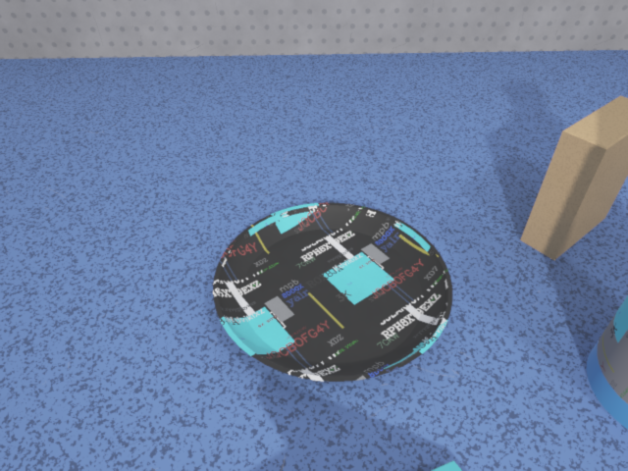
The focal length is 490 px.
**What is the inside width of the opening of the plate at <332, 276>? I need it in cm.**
14.0 cm.

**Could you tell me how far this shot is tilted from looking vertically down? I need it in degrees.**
48 degrees.

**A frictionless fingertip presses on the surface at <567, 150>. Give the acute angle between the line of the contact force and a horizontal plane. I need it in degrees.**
0 degrees.

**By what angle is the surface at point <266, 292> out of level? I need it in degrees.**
0 degrees.

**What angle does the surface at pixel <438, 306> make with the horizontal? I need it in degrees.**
40 degrees.

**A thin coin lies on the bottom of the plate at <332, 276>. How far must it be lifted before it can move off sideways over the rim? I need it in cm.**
1.1 cm.

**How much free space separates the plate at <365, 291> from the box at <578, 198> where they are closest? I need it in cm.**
7.0 cm.

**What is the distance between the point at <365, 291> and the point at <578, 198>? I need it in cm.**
14.2 cm.

